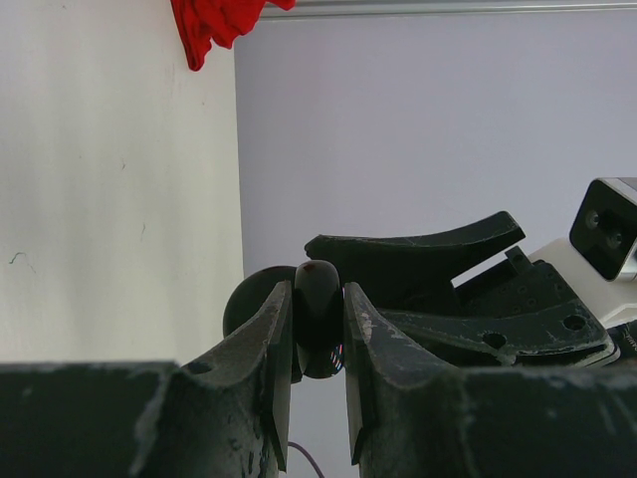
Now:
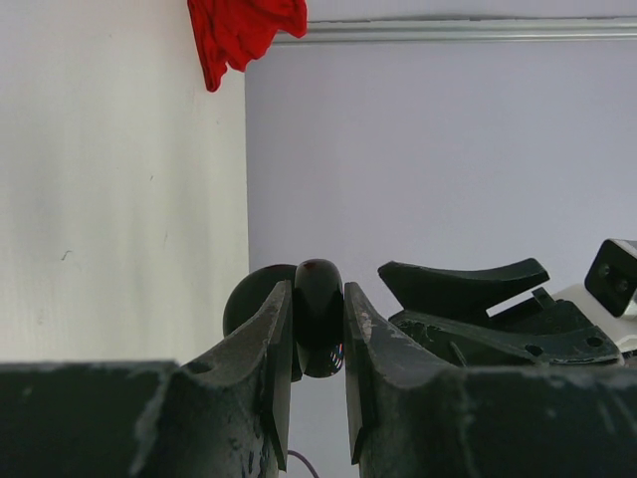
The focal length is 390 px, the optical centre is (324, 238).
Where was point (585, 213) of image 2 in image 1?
hidden
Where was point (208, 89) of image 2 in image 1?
[191, 67]
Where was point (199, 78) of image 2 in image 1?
[180, 55]
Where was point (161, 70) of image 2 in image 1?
[133, 46]
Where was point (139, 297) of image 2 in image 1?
[113, 294]
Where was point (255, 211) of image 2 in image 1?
[248, 196]
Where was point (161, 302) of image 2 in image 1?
[140, 298]
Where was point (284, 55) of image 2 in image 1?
[276, 30]
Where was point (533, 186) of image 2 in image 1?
[537, 168]
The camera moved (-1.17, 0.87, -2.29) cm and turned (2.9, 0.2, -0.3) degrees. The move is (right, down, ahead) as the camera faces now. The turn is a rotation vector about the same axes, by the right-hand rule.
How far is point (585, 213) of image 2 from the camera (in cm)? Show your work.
Match in image 1: hidden, so can't triangulate
Estimated depth: about 76.0 cm
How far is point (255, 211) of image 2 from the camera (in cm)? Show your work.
Match in image 1: (248, 196)
Lens distortion: small
With the camera's turn undone = (248, 196) rotated by (-2.9, -0.2, 0.3) degrees = (247, 215)
Disparity in x = 247 - 255 = -8 px, too small to triangulate
Estimated depth: about 77.5 cm
